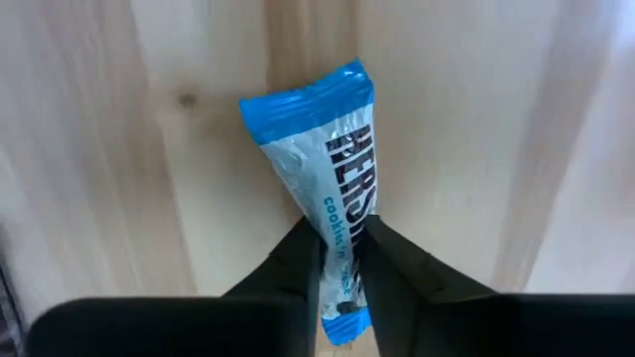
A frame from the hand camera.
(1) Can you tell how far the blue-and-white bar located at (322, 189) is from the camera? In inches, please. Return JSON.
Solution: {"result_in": 3.3}
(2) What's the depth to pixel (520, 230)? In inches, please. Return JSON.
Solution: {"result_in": 4.7}
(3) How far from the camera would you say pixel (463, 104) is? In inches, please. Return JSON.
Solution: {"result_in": 3.8}
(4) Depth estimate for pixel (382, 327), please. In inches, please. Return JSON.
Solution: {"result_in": 3.3}
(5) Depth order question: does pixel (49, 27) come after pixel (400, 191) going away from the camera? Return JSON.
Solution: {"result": false}
